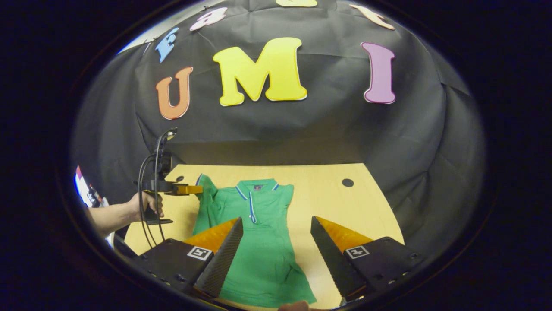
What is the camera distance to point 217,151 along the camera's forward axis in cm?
64.3

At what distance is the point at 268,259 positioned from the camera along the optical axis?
0.277 meters

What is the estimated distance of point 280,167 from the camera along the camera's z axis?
677 mm

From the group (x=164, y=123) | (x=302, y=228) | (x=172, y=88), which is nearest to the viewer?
(x=302, y=228)

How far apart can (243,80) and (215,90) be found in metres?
0.128

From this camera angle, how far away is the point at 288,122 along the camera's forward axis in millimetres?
508

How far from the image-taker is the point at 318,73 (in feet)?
1.235

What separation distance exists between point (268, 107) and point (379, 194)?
1.935ft

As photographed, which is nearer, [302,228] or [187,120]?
[302,228]

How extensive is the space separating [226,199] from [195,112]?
456 millimetres

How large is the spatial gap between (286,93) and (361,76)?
0.973ft

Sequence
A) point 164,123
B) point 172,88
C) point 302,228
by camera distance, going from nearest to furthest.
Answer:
point 302,228
point 172,88
point 164,123

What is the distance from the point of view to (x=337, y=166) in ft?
2.096

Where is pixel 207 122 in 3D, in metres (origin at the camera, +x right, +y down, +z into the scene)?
(-0.310, -0.185, 0.544)

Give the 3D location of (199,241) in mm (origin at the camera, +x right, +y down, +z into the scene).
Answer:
(-65, 77, 82)

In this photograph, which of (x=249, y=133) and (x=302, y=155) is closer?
(x=249, y=133)

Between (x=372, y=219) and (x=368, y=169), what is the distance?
1.168 ft

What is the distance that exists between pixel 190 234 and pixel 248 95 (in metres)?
0.604

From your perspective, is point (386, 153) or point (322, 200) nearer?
point (322, 200)

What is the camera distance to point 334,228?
0.107 metres

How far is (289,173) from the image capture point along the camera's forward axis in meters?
0.628

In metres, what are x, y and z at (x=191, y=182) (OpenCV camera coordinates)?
(-0.432, 0.132, 0.593)

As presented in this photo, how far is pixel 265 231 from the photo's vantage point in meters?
0.364
